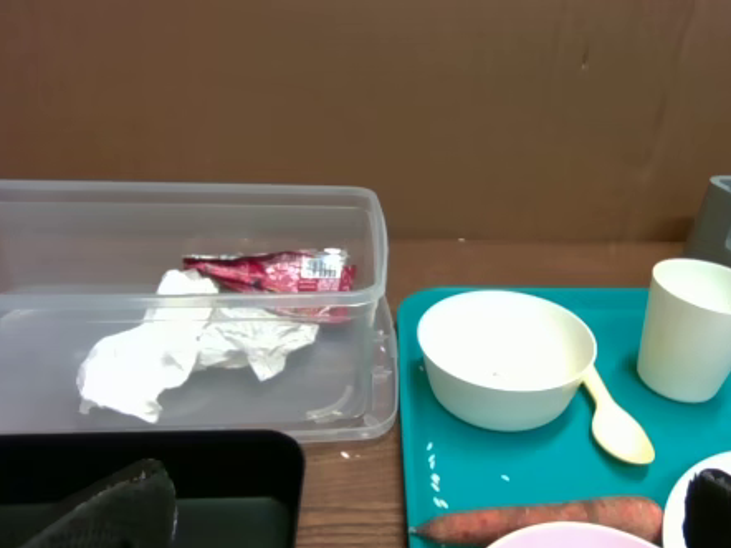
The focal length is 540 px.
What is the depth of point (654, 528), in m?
0.27
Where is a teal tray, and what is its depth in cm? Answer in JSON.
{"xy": [490, 469], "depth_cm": 32.0}
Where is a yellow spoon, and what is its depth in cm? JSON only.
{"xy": [619, 432], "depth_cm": 33.8}
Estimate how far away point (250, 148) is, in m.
0.56
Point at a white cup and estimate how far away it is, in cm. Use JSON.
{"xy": [711, 320], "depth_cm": 33.5}
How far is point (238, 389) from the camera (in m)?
0.36
